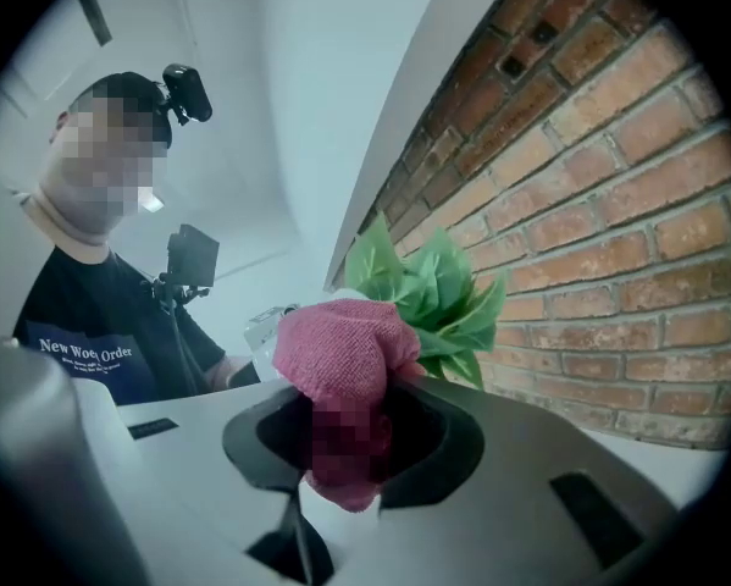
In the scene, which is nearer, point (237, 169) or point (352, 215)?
point (352, 215)

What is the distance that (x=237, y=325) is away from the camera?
86.41 inches

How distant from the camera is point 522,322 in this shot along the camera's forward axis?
1.049ft

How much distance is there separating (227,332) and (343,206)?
256.9 cm

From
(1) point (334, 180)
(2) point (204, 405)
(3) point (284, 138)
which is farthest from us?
(3) point (284, 138)

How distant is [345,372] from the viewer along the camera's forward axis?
0.249 feet

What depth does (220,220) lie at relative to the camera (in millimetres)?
2237

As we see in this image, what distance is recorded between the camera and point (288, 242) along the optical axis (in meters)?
2.46

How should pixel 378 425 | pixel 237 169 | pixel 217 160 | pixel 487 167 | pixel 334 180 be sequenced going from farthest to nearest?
pixel 237 169, pixel 217 160, pixel 334 180, pixel 487 167, pixel 378 425

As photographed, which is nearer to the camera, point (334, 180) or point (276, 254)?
point (334, 180)

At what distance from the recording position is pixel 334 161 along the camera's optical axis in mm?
478

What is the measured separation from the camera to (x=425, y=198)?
437 mm

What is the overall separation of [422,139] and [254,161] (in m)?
2.47

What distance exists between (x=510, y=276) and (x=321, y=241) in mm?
1058

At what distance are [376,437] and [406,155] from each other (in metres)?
0.56

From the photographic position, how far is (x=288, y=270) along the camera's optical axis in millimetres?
2433

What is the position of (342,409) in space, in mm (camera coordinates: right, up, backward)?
(-10, -51, -73)

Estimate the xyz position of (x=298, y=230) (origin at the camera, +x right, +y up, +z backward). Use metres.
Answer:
(-0.978, 0.918, -2.493)

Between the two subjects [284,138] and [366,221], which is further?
[284,138]

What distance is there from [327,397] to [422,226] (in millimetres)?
514

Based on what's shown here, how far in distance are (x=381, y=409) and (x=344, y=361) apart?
0.03 meters

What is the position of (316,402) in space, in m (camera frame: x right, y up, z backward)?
(-0.021, -0.049, -0.074)

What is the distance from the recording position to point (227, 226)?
7.414 feet
